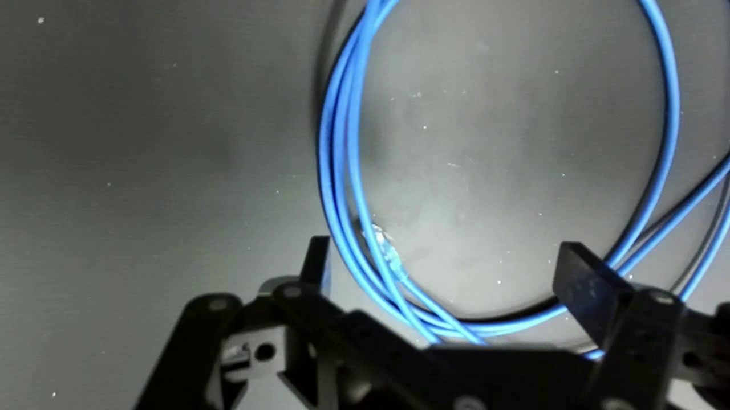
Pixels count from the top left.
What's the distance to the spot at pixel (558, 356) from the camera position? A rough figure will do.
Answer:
Roughly 4 in from the viewpoint.
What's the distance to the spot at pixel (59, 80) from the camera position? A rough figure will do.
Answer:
Roughly 7 in from the viewpoint.
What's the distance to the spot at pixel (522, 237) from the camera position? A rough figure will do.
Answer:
Roughly 11 in from the viewpoint.
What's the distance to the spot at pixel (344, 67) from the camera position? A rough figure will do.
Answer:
Roughly 8 in from the viewpoint.
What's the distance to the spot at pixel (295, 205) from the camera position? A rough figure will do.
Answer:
Roughly 9 in from the viewpoint.
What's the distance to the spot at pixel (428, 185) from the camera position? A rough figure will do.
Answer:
Roughly 10 in from the viewpoint.
